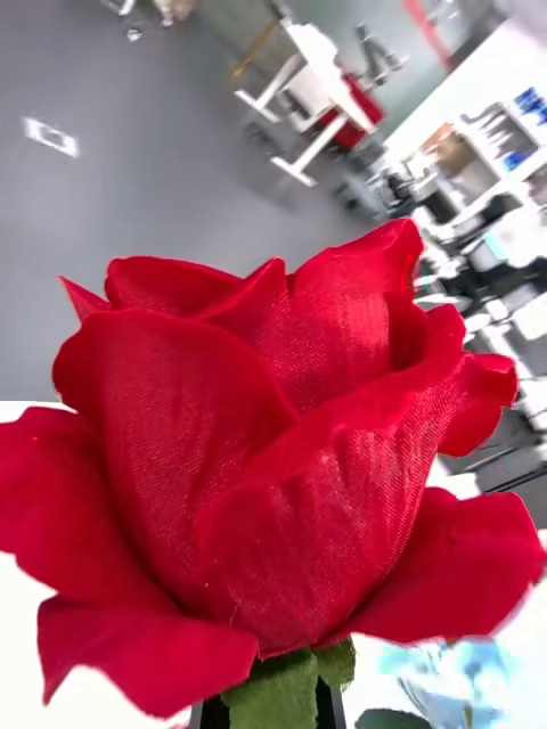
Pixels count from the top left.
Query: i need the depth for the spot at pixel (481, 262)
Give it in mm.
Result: 1986 millimeters
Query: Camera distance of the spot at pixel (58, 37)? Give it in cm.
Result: 264.6 centimeters
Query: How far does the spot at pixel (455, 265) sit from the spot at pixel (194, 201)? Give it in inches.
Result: 60.7 inches
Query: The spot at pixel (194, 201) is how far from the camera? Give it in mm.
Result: 2679 millimeters
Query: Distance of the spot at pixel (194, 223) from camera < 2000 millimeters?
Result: No
